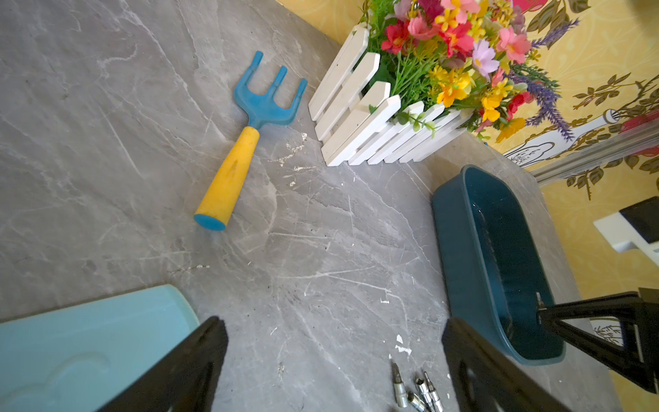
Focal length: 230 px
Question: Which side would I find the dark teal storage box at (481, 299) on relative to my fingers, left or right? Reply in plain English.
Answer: Right, I think.

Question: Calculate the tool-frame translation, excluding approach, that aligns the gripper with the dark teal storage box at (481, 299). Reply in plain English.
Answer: Move the gripper 17.5 centimeters to the right and 12.9 centimeters down.

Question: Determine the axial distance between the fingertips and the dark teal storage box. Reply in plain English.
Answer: Around 12.7 centimeters to go.

